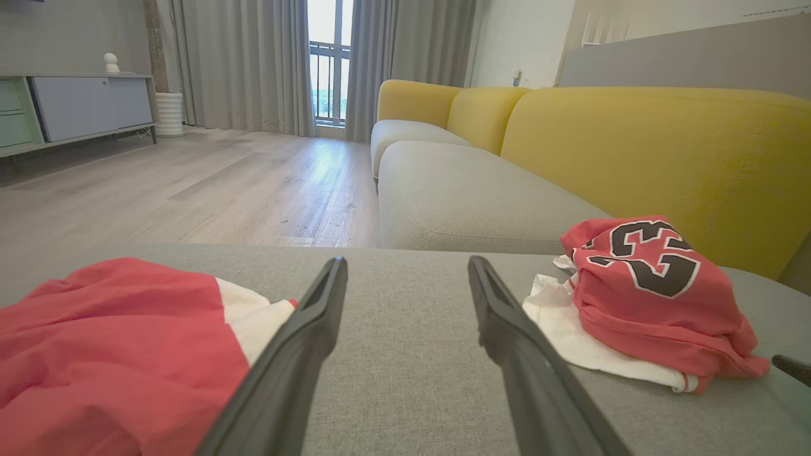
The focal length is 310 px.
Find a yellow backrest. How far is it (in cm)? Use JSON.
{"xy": [691, 154], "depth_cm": 63.4}
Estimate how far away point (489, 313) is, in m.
0.080
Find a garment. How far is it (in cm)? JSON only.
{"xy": [654, 299], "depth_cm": 24.2}
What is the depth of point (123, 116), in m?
1.957
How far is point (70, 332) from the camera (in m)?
0.170
